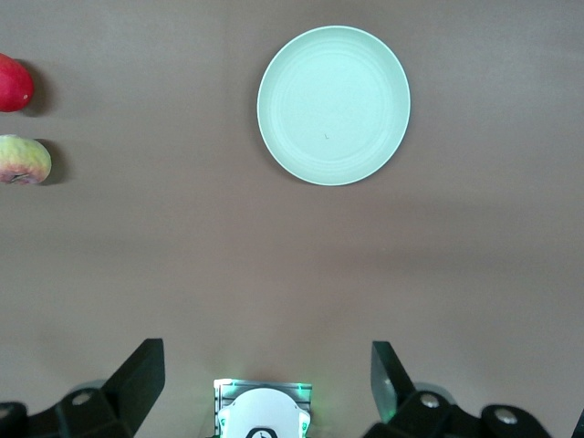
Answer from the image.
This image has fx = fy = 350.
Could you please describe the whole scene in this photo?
A round, pale mint plate lies empty on a plain greyish-beige surface. Two rounded, fruit-like objects, one red and one yellowish-green with reddish patches, are partly in view at the left edge. Dark gripper parts and a white device appear along the bottom.
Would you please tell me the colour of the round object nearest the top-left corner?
Red.
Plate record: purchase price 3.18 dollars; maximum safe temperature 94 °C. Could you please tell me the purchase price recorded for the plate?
3.18 dollars.
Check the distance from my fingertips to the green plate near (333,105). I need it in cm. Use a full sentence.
The separation between the fingertips and the green plate near (333,105) measures 44.4 cm.
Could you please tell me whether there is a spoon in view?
No, there isn't.
